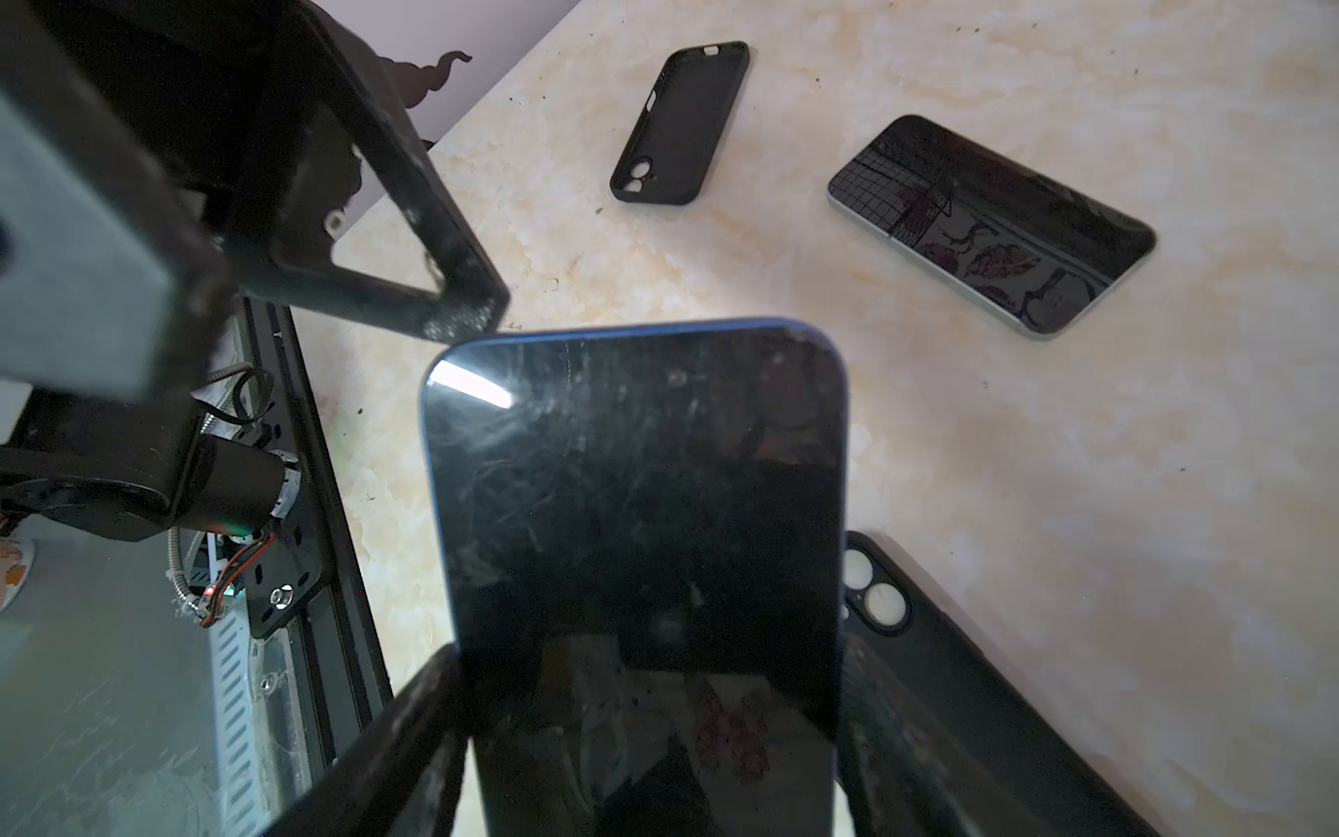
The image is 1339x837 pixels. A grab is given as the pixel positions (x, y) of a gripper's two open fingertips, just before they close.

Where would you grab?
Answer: [[901, 276], [1029, 163]]

